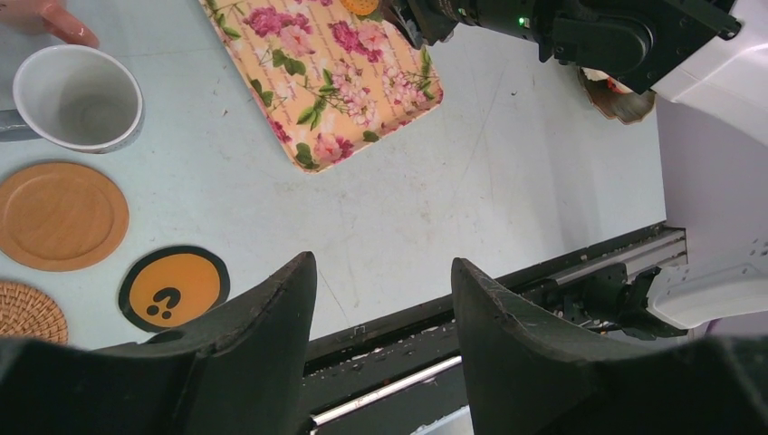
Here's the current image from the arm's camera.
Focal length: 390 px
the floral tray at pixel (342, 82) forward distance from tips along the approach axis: 31 cm.
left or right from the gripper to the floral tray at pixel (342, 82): Left.
